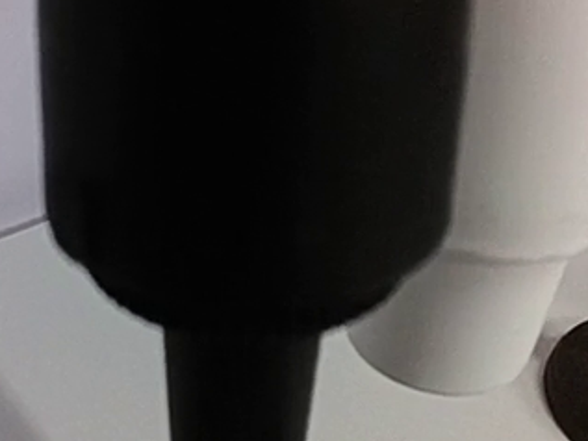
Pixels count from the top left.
Does pixel 538,386 fall at a range of less than 75 centimeters from the camera? Format: JSON
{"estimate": true}
Between the white microphone at 548,88 and pixel 486,258, what's the distance? Give it in cm. No need to be exact. Format: JSON
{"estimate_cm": 2}
Distance of the white microphone at 548,88 from camera < 8 centimeters? Format: JSON
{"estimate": true}
How far back from the lens is pixel 340,360? Give it in cm. No need to be exact. Format: JSON
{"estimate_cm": 32}
Tell me the distance from the viewpoint to pixel 19,37. Give it in cm. No need to be exact. Format: JSON
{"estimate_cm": 37}
Could you estimate how far pixel 407,404 is from the camera? Give it in cm. No need to be exact. Format: JSON
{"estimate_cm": 30}
What is the depth value of pixel 486,258? Give it in cm. No need to be exact. Format: JSON
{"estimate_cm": 6}
